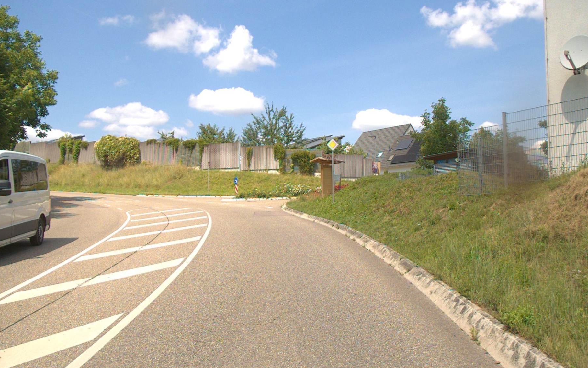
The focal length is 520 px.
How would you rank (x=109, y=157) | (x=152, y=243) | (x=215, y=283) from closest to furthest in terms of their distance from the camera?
1. (x=215, y=283)
2. (x=152, y=243)
3. (x=109, y=157)

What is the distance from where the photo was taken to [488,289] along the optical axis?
6163 millimetres

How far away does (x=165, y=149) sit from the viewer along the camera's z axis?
6846 centimetres

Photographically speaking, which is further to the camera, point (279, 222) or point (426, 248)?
point (279, 222)

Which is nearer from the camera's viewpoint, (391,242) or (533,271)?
(533,271)

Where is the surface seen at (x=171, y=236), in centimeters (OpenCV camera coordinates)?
(-384, 157, 1639)

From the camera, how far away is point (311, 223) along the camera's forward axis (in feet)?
67.8

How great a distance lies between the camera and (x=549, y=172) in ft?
34.7

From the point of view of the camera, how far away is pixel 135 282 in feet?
28.5

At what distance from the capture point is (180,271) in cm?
969

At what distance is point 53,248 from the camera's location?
13717 mm

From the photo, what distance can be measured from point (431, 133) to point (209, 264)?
34.9 meters

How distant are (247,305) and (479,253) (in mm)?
3503

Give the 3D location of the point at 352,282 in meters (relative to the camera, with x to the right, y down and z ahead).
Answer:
(0.97, 1.55, 8.62)

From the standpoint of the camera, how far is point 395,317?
249 inches

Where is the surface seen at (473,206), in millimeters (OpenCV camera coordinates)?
(3884, 457, 11268)

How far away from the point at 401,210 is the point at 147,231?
893cm

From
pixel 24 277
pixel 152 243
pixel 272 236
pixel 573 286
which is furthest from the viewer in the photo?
pixel 272 236

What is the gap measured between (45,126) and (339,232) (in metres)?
37.8

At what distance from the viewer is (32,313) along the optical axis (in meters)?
6.57

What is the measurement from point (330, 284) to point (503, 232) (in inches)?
109

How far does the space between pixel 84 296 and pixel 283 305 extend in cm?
295

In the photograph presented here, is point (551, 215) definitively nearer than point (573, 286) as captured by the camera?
No
